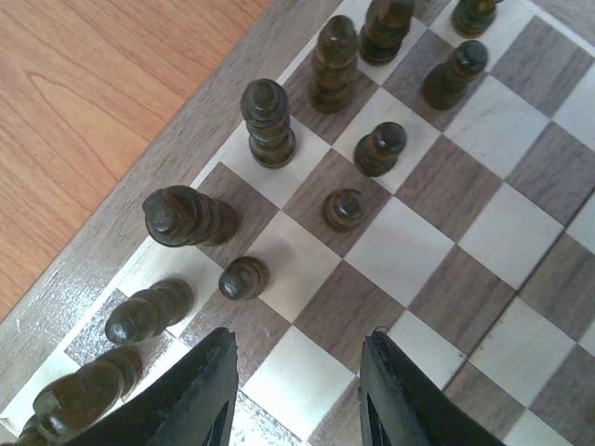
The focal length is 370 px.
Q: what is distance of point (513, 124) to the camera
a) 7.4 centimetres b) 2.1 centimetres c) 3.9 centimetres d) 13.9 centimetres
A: d)
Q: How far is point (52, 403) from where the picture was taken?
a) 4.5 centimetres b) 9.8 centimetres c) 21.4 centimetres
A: b)
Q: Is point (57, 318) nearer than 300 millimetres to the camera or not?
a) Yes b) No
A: a)
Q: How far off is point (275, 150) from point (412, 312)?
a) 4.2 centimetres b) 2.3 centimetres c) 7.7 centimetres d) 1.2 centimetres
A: c)
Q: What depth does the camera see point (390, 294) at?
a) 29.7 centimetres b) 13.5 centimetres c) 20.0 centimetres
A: b)
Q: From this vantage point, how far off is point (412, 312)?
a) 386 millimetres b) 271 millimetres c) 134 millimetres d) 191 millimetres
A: c)
